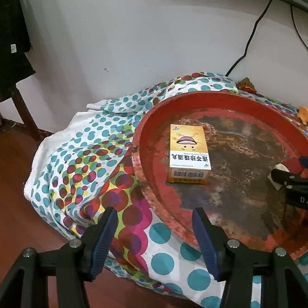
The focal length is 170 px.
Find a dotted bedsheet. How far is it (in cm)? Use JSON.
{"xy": [69, 168], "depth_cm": 37.3}
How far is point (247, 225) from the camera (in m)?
0.173
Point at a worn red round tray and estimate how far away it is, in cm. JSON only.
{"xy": [154, 151], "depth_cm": 25.5}
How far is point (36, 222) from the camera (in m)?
0.790
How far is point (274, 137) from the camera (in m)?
0.276
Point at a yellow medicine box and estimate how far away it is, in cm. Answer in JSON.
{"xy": [189, 154], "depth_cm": 20.9}
